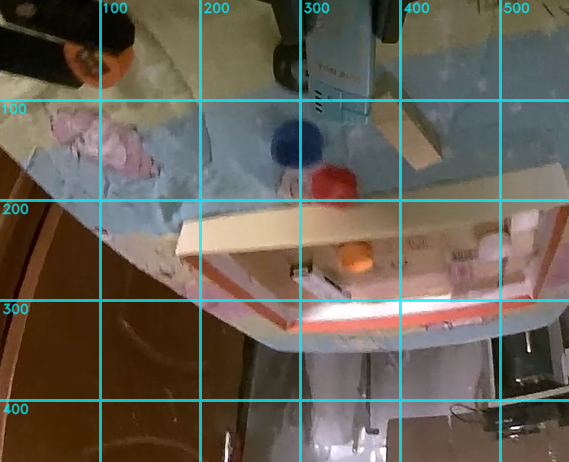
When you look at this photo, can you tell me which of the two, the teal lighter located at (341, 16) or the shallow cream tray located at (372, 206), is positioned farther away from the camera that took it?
That would be the shallow cream tray.
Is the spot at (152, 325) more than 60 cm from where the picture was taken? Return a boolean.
True
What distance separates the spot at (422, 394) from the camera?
Depth: 199.0 cm.
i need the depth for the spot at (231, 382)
Roughly 123.7 cm.
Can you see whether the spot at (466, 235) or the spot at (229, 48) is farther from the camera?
The spot at (466, 235) is further away.
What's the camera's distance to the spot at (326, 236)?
It's about 27.8 cm away.
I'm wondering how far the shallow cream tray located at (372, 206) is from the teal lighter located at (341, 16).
About 18.1 cm.
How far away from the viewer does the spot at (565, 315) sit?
162.3 cm, roughly.
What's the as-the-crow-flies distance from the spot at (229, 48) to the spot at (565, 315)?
It comes to 207.6 cm.
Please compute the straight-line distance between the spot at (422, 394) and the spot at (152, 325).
Somewhere around 164.4 cm.
